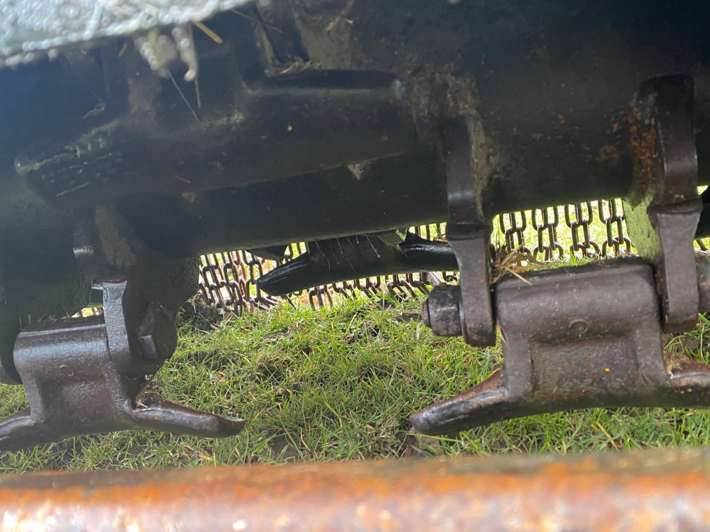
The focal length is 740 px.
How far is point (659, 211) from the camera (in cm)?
35.1
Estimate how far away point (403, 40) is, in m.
0.364
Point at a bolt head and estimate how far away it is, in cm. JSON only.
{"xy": [443, 310], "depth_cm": 36.9}
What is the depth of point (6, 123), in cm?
37.5
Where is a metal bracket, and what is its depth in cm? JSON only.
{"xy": [666, 195], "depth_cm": 34.7}
